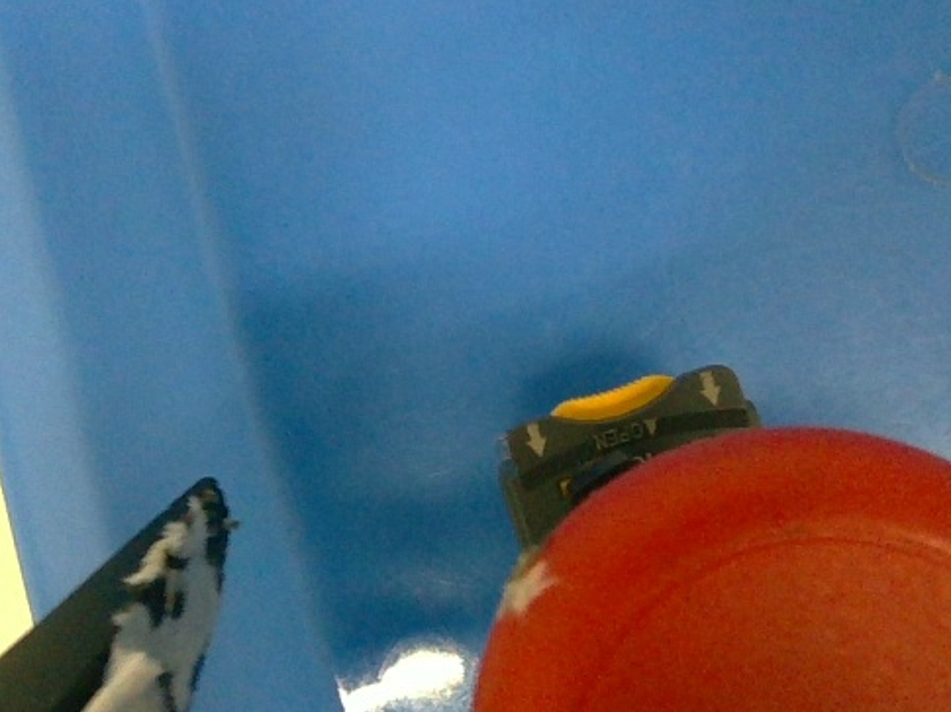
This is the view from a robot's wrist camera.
Find the red cap. Give the pixel, then the depth in centimeters. Answer: x=773, y=610, 6 cm
